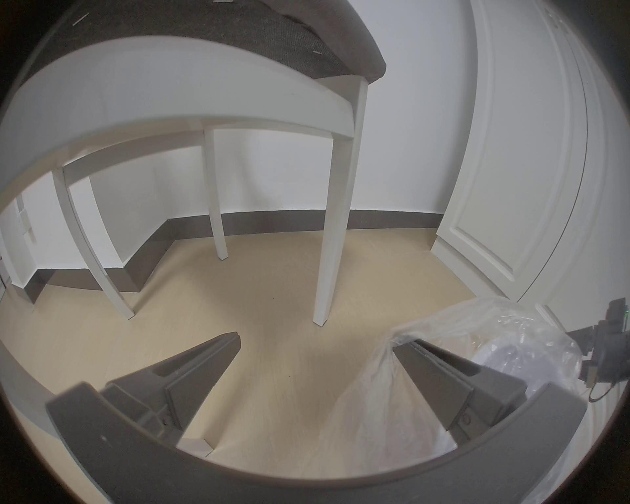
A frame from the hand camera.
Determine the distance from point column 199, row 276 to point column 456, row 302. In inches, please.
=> 30.8 inches
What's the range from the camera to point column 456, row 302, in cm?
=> 42.1 centimeters
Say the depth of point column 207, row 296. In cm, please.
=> 38.4 centimeters
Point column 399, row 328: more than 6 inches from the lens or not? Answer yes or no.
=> yes
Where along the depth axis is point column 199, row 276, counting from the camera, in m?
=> 0.435 meters
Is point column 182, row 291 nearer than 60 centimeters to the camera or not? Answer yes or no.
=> yes
